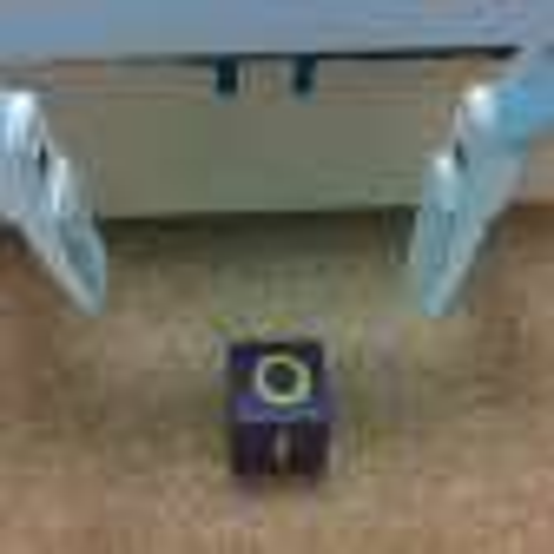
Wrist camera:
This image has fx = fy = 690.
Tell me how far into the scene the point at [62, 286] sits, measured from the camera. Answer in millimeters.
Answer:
315 millimeters
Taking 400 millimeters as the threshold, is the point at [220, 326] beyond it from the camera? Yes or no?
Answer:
No
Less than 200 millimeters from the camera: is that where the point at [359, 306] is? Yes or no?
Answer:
No
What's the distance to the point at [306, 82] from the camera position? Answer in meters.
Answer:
0.293 meters
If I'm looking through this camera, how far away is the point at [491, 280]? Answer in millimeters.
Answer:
339 millimeters
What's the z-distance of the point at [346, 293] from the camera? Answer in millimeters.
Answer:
325 millimeters
